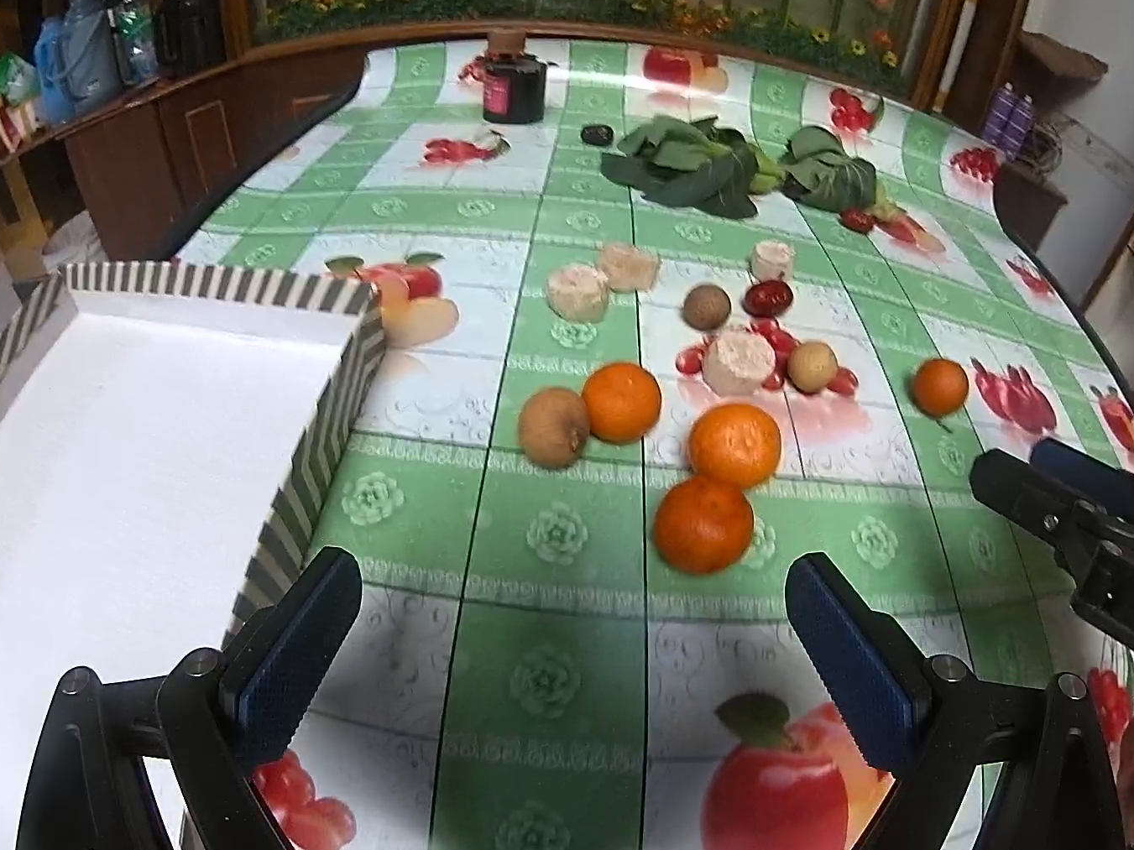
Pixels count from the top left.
Q1. Leave the leftmost of the two items and take the other. Which one gets taken, the red date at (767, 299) or the brown round fruit at (552, 419)?
A1. the red date

Q2. If a pointer moved straight across the picture from left to right, would it pass the brown round fruit at (552, 419) before the red date?
A2. yes

Q3. Moving the white tray at (240, 363) the least distance sideways to touch a side border, which border, right or left, would it touch?
A3. left

